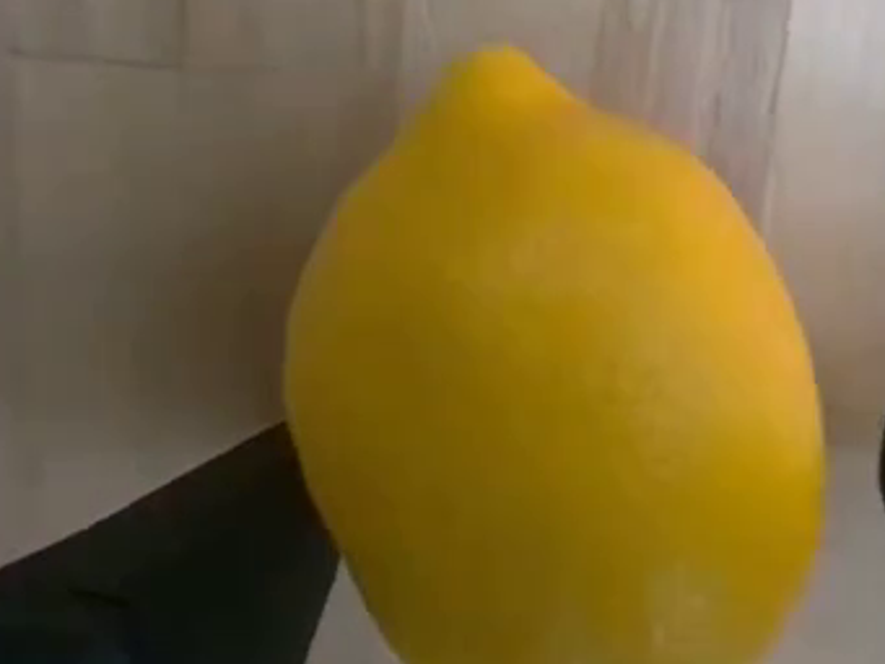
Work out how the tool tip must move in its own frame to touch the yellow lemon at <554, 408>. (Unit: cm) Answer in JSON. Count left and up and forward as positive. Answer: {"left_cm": 1.0, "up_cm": 2.5, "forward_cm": -3.8}
